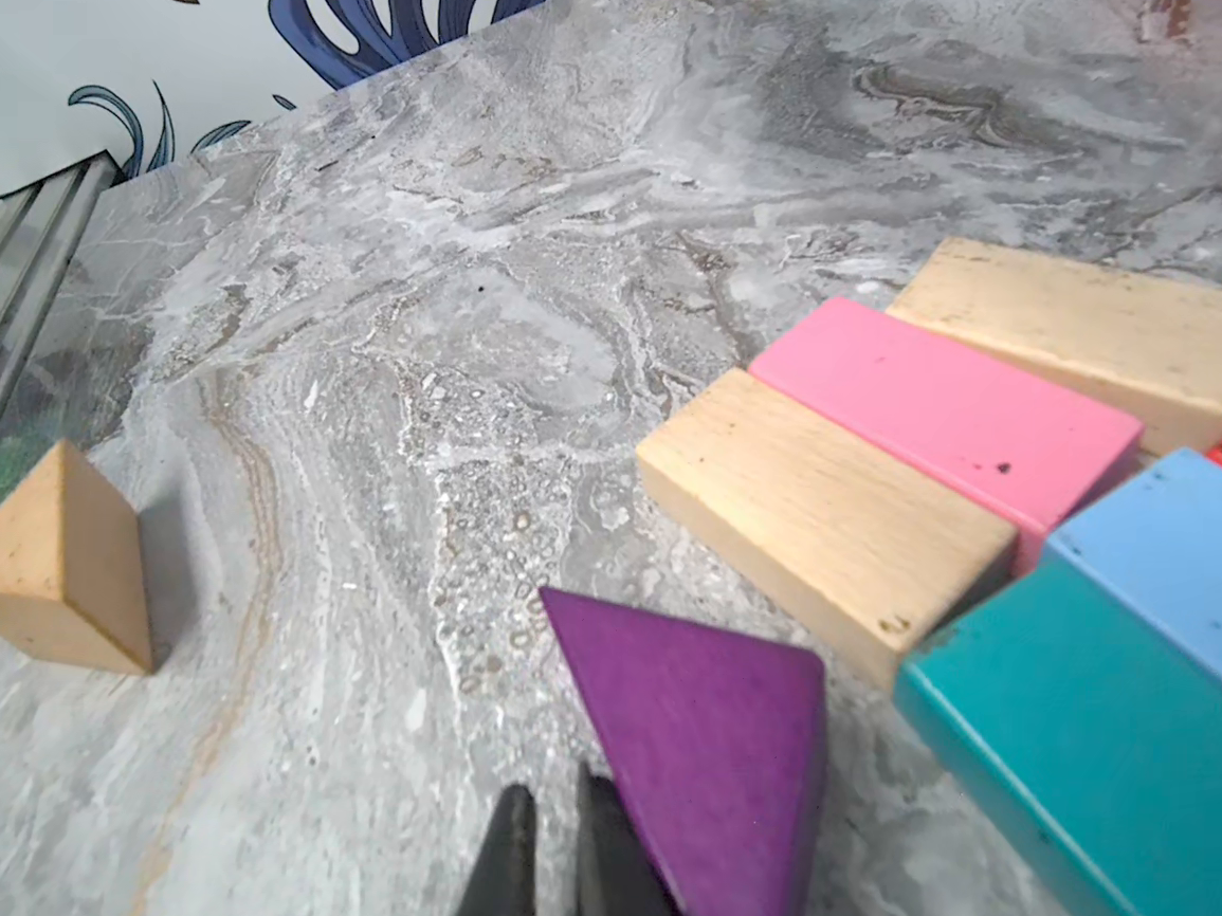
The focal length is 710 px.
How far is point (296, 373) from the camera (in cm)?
21.6
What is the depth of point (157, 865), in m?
0.121
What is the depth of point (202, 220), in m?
0.330
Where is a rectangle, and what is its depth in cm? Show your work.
Location: (865, 549)
Opposite edges: (693, 398), (952, 612)
Size in pixels = sqrt((952 - 693)^2 + (612 - 398)^2) = 336 px
True size ≈ 5.7 cm
Depth = focal length * true size / size in pixels = 710 * 5.7 / 336 = 12.0 cm
